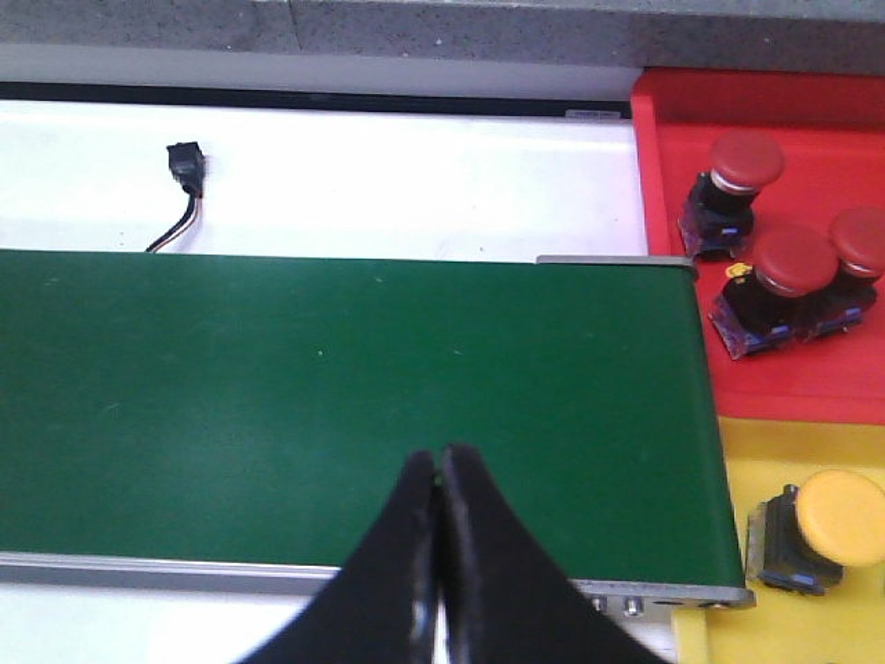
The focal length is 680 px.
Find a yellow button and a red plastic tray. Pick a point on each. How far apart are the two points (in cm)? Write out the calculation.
Yellow button: pixel (840, 505), depth ≈ 26.6 cm
Red plastic tray: pixel (824, 118), depth ≈ 45.5 cm
Offset in the image plane ≈ 22.8 cm
Depth offset = 45.5 - 26.6 = 18.9 cm
Straight-line distance = sqrt(offset in the image plane^2 + depth offset^2) = sqrt(22.8^2 + 18.9^2) = 29.6 cm
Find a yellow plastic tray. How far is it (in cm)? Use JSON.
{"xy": [837, 628], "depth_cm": 31.0}
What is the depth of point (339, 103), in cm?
49.5
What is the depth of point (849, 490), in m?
0.269
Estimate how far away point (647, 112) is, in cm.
43.9
